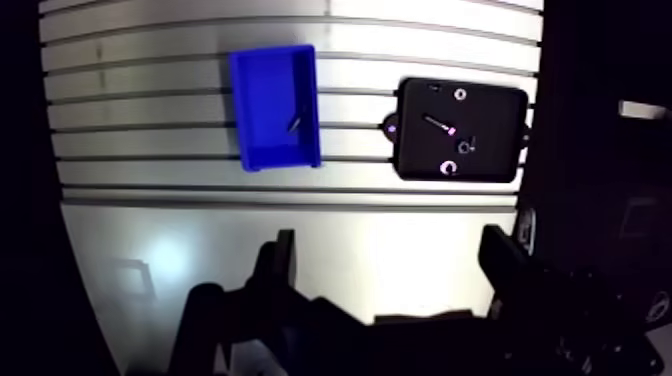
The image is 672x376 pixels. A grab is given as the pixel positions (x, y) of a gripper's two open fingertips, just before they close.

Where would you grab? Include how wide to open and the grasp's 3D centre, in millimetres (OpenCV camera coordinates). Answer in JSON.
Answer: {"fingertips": [[230, 102], [252, 101]], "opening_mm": 29, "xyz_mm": [-104, -117, 483]}

